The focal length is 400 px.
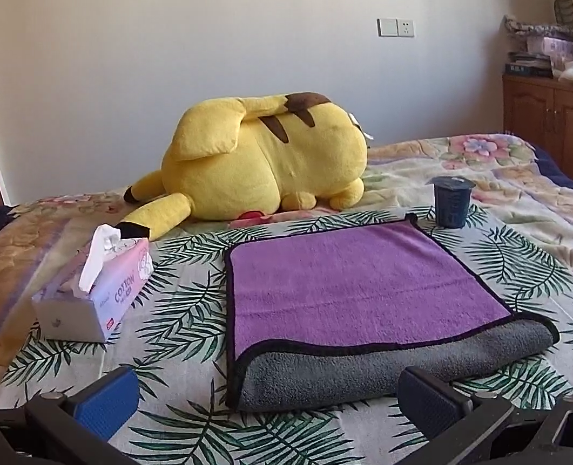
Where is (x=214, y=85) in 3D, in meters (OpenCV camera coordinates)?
(-0.297, -0.625, 1.601)

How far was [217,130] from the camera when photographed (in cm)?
66.1

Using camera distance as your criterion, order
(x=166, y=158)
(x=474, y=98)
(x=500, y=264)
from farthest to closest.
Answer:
(x=474, y=98)
(x=166, y=158)
(x=500, y=264)

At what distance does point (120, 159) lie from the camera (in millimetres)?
1658

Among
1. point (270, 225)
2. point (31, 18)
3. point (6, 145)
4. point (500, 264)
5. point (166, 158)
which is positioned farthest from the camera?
point (6, 145)

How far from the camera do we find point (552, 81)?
135.7 centimetres

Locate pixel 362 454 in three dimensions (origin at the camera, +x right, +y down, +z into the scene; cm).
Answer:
(5.1, 14.5, 23.3)

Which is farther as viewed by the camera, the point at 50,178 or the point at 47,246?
the point at 50,178

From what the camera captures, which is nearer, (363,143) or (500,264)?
(500,264)

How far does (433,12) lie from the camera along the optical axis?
1.569 meters

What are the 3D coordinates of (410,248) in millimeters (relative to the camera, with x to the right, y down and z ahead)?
(161, 19, 509)

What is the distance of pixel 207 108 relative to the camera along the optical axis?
0.680 meters

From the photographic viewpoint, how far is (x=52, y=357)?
13.87 inches

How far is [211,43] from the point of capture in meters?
1.529

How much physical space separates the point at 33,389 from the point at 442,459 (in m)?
0.378

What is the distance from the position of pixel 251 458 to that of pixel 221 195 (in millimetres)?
498

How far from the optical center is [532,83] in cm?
149.5

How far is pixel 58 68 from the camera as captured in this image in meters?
1.449

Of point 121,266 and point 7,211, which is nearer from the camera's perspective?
point 121,266

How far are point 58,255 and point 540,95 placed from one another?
73.73 inches

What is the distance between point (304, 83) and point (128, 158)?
829 millimetres

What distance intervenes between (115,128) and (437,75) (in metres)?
1.463

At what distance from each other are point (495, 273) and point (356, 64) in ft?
4.693
